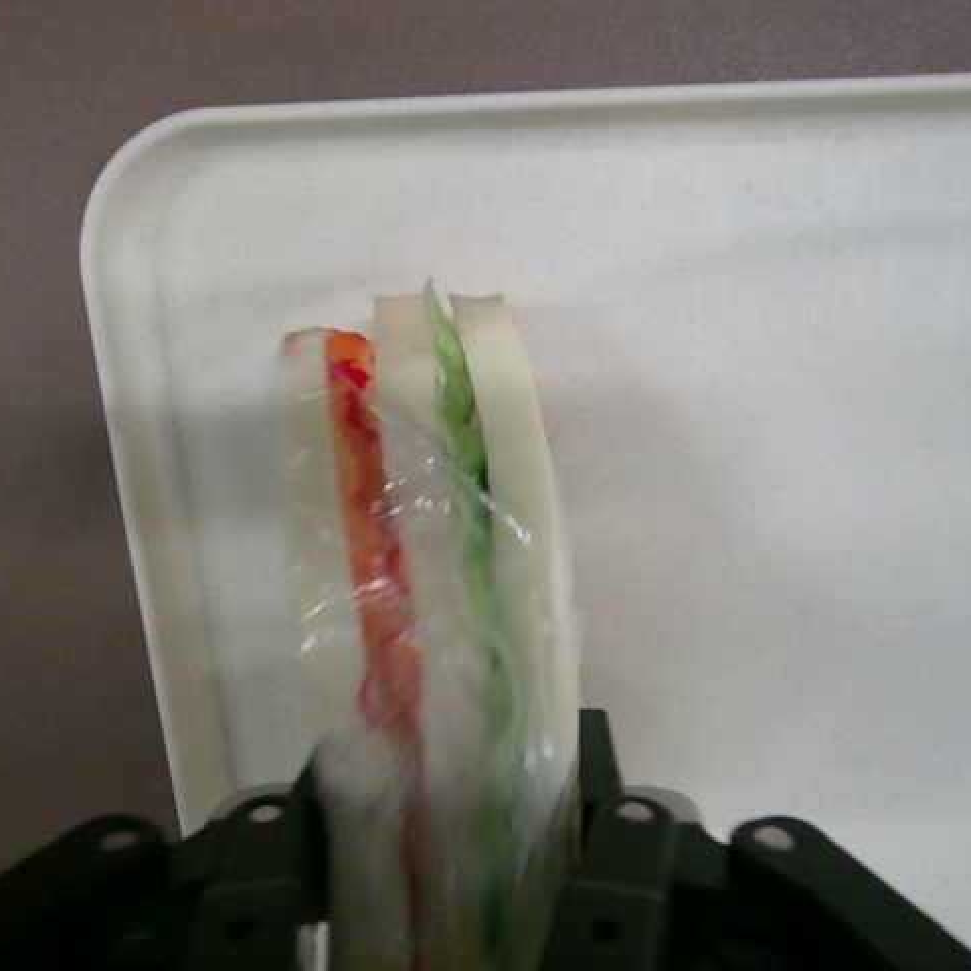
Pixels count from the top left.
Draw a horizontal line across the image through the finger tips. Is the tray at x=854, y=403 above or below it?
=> Above.
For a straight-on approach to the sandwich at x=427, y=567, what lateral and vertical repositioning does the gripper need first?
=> Left: 0.5 cm, then up: 4.7 cm.
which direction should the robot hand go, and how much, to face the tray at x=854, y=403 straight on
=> Right: 9.0 cm, then up: 6.9 cm.
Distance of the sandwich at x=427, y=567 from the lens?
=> 12.3 cm.
